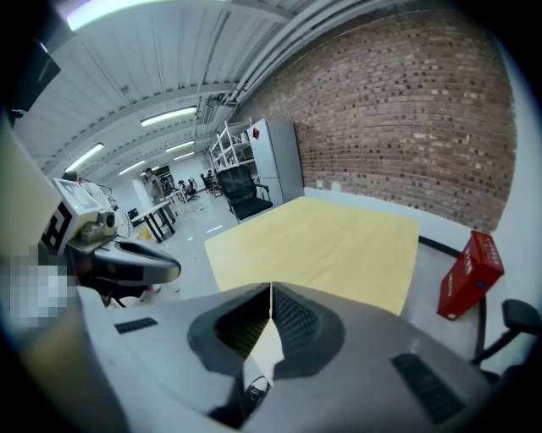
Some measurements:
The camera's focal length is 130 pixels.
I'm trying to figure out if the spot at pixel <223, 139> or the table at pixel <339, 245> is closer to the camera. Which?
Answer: the table at pixel <339, 245>
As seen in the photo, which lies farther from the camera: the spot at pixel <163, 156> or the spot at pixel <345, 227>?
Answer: the spot at pixel <163, 156>
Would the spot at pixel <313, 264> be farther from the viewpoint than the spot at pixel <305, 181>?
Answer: no
